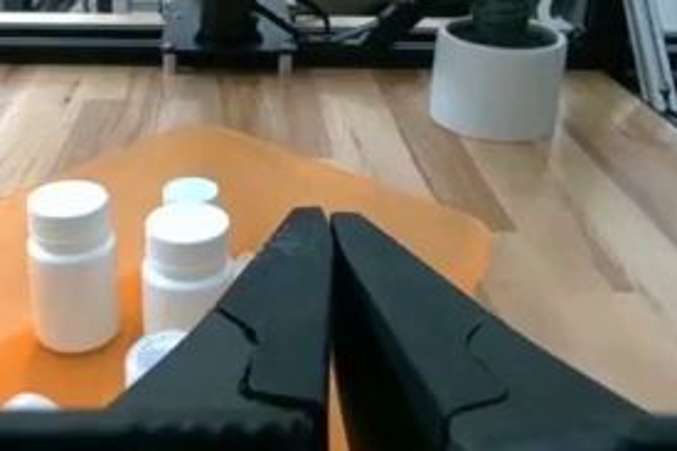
8 centimetres: is the cap seen at [67, 218] wider than that?
no

How much is the width of the white bottle seen at [72, 277]? Use cm. Reply in plain English.
About 3.9 centimetres across.

